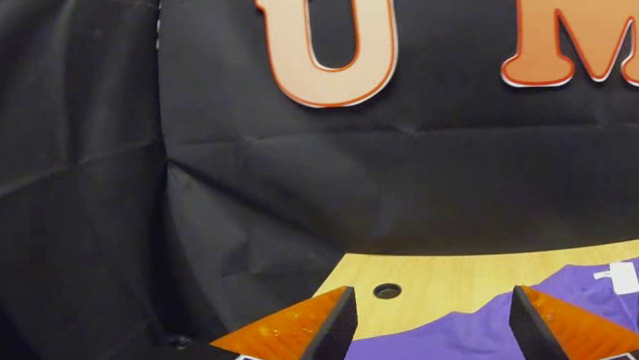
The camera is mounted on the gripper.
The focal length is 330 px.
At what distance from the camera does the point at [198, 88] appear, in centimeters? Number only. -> 71.6
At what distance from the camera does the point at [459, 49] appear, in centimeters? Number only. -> 45.4
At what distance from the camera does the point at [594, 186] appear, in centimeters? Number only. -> 45.0
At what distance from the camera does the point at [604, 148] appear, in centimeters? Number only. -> 40.5
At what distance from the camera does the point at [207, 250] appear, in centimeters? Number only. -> 84.9
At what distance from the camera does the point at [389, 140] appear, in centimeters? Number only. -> 59.8
